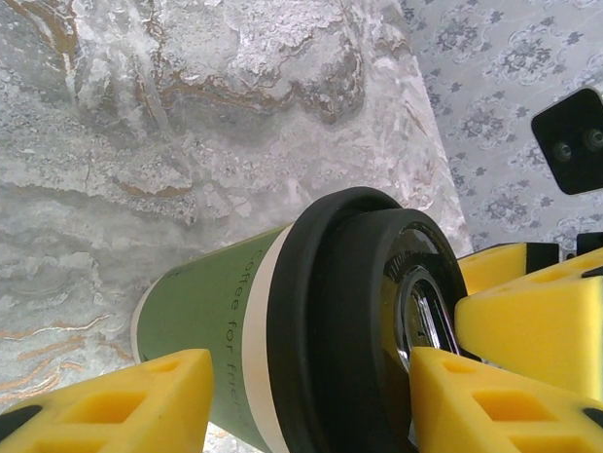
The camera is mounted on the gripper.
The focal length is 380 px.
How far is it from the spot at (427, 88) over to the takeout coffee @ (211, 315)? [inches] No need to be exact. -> 20
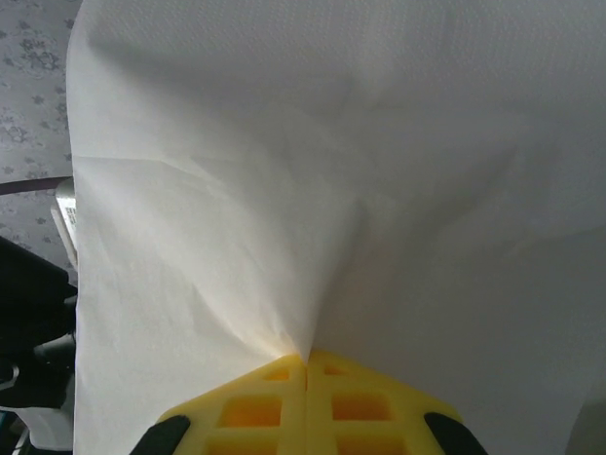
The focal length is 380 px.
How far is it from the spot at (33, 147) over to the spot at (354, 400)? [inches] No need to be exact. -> 22
